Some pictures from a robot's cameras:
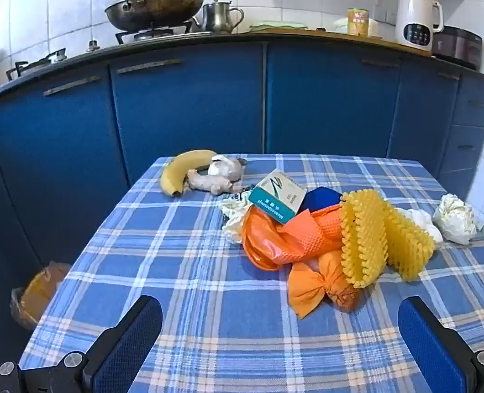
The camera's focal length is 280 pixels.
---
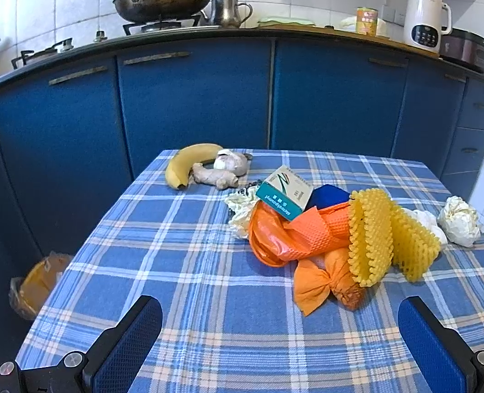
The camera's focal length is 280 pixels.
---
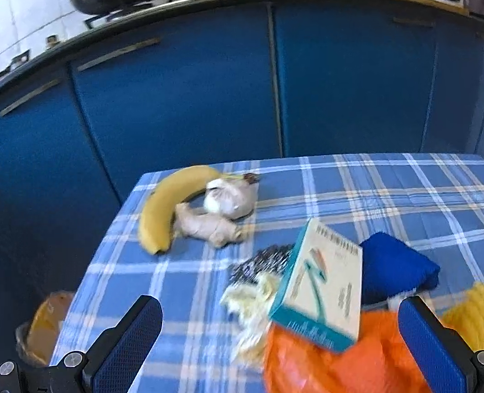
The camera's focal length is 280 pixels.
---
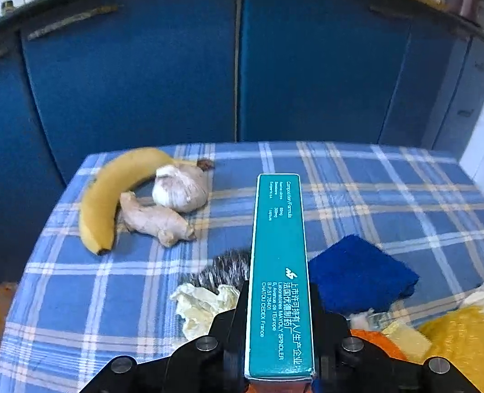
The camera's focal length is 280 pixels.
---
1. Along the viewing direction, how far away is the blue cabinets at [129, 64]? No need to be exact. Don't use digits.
Forty-one centimetres.
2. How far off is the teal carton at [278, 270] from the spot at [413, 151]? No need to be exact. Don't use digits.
Thirty-seven centimetres.
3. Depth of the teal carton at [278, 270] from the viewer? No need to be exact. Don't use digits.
Nine centimetres.
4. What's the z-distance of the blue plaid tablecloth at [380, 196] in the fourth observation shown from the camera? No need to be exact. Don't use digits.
Twenty-eight centimetres.
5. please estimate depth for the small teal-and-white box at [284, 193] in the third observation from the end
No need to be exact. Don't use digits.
Twenty-eight centimetres.
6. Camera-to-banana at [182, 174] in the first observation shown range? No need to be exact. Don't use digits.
Forty-five centimetres.
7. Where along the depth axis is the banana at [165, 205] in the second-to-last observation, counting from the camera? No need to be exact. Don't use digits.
Thirty-one centimetres.
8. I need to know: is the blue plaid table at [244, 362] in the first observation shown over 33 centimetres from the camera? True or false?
False.
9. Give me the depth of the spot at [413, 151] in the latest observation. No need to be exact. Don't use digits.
Thirty-five centimetres.
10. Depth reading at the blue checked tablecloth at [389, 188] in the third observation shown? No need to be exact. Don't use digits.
Thirty centimetres.
